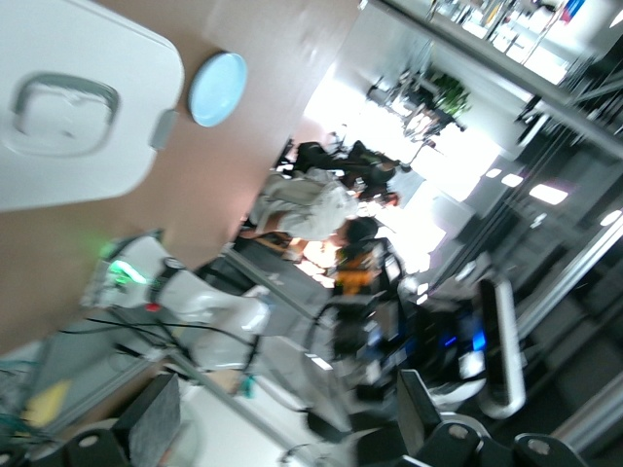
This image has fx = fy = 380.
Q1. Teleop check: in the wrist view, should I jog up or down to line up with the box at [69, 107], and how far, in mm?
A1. up: 183

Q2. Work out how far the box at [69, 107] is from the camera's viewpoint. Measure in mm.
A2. 411

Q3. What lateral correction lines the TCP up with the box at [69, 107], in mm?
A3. left: 259

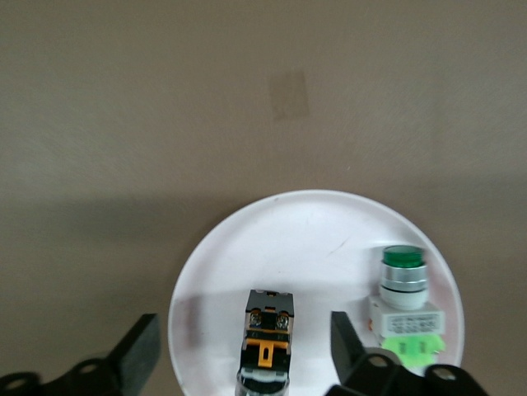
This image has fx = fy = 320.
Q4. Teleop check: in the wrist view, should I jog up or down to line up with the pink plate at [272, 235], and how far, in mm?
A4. up: 36

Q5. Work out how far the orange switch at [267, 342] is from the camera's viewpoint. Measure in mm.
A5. 181

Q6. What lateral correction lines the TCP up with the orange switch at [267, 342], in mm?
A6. right: 11

